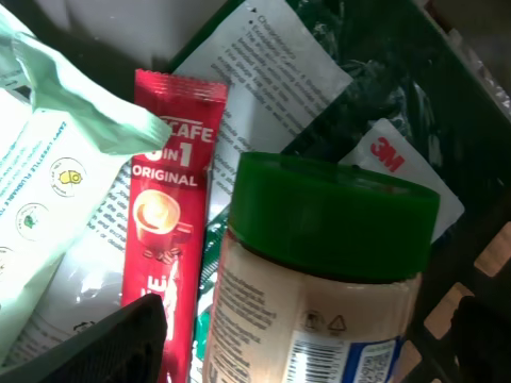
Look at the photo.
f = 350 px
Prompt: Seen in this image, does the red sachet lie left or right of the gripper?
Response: left

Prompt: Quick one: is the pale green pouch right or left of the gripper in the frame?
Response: left

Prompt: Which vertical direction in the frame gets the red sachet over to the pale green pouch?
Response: down

